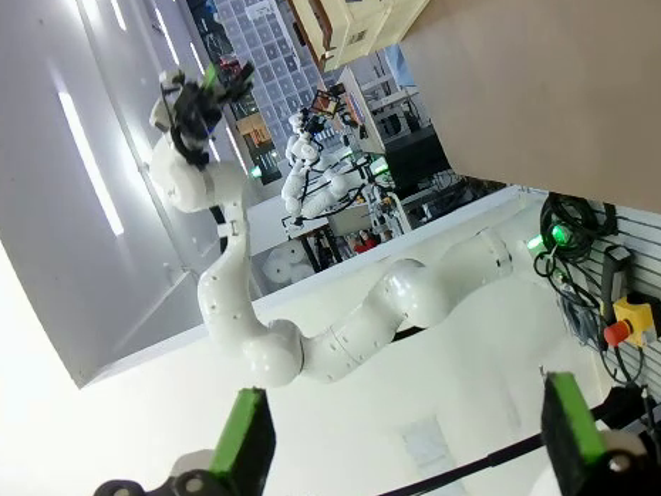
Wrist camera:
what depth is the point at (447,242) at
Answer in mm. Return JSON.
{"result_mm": 2043}
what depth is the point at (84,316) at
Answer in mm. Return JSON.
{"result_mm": 2476}
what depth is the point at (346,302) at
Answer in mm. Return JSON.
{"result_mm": 2063}
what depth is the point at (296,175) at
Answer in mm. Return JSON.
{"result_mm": 3511}
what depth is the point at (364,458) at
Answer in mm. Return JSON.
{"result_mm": 2252}
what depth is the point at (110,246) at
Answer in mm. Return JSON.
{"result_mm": 3087}
